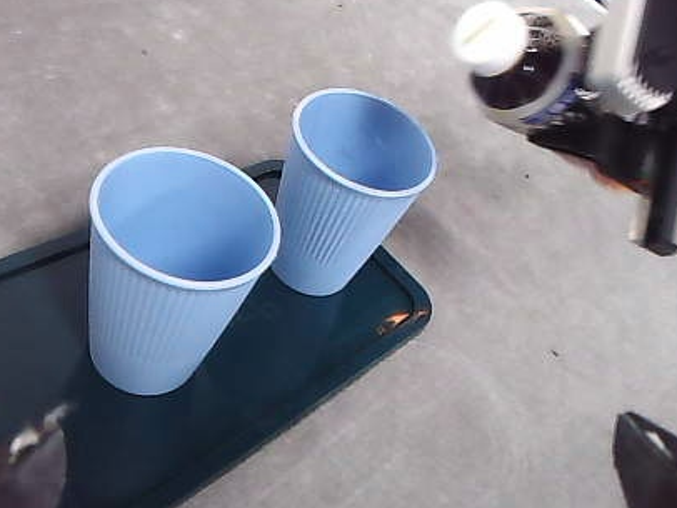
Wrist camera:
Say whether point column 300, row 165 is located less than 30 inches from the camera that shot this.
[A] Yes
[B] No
[A]
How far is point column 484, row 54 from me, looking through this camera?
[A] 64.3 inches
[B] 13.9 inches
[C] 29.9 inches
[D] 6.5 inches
[B]
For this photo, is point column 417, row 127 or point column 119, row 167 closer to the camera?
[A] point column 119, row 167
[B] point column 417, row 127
[A]
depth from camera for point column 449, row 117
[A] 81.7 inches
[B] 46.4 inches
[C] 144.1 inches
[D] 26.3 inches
[D]
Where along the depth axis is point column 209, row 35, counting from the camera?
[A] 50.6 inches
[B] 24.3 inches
[B]
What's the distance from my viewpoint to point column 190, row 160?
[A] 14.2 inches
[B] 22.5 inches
[A]
